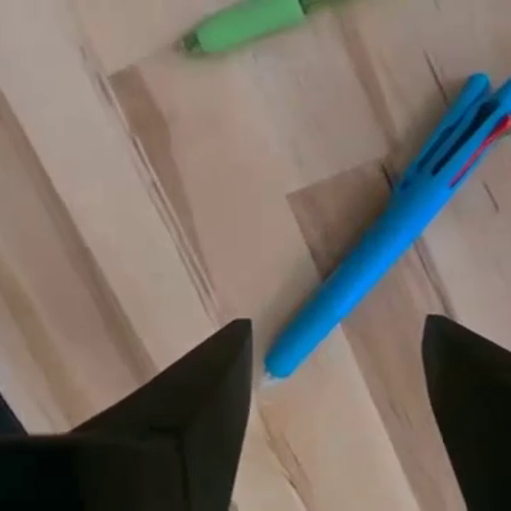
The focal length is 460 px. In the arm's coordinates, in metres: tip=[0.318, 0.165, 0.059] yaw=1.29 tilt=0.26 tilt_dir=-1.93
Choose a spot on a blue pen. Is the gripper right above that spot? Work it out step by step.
Blue pen: at (395, 226)
Spot straight below the gripper: (364, 259)
Error right in the picture ≈ 0.009 m
Error up in the picture ≈ 0.012 m
Picture right, in the arm's axes = (cos(yaw), sin(yaw)) = (cos(1.29), sin(1.29)) = (0.277, 0.961)
Picture up, in the arm's axes = (-sin(yaw), cos(yaw)) = (-0.961, 0.277)
Move = error right × picture right + error up × picture up = 0.009 × (0.277, 0.961) + 0.012 × (-0.961, 0.277) = (-0.009, 0.012) m
Goal = tip + move = (0.318, 0.165) + (-0.009, 0.012) = (0.309, 0.177) m
Distance to move = √((-0.009)² + 0.012²) = 0.015 m
Lined up (within 0.02 m)? 0.015 < 0.02, so yes
